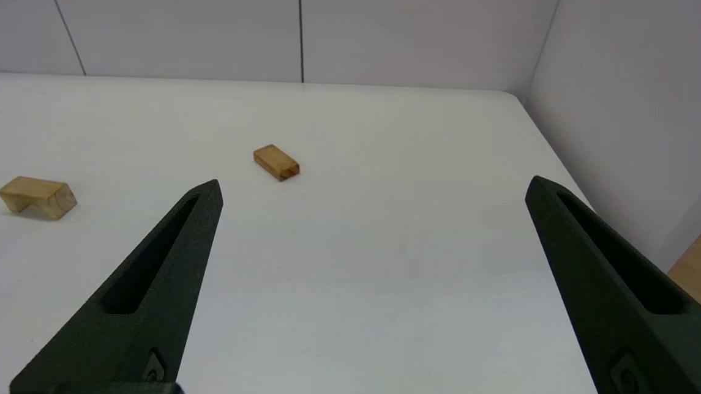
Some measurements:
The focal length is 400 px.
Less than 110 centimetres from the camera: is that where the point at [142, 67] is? Yes
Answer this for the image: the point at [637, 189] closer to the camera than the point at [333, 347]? No
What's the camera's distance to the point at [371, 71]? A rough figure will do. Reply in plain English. The depth of the point at [371, 71] is 65 centimetres.
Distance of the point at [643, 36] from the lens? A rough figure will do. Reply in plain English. The z-distance from the camera to the point at [643, 36] is 41 centimetres.
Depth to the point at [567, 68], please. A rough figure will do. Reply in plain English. The distance between the lens and the point at [567, 68] is 55 centimetres.
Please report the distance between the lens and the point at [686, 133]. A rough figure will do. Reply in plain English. The distance between the lens and the point at [686, 133] is 36 centimetres.
